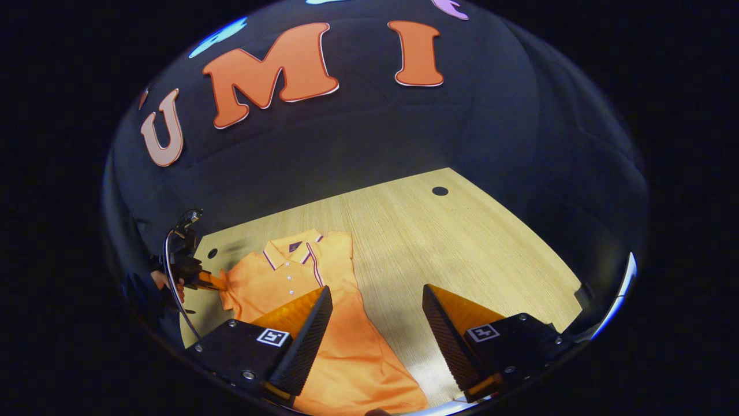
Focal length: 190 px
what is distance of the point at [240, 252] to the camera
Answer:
The distance between the lens and the point at [240, 252] is 18.2 inches.
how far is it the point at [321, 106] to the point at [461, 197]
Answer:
The Euclidean distance from the point at [321, 106] to the point at [461, 197] measures 19.5 inches.
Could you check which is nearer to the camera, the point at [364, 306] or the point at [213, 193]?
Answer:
Out of the point at [364, 306] and the point at [213, 193], closest to the camera is the point at [364, 306].
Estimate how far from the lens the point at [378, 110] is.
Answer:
From the look of it, the point at [378, 110] is 17.4 inches from the camera.
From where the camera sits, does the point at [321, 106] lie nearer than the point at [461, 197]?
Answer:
yes
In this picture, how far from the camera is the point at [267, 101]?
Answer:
Measured from the camera, the point at [267, 101] is 13.0 inches away.
